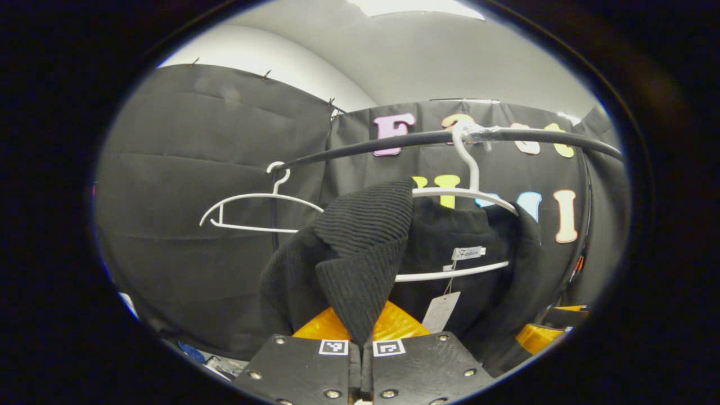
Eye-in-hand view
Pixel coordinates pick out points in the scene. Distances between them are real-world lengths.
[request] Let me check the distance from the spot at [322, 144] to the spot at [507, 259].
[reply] approx. 164.1 cm
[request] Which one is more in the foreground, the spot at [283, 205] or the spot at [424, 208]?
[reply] the spot at [424, 208]
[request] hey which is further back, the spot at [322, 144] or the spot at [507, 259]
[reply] the spot at [322, 144]
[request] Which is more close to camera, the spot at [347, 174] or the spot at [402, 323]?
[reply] the spot at [402, 323]
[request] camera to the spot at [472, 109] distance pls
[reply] approx. 105.0 cm
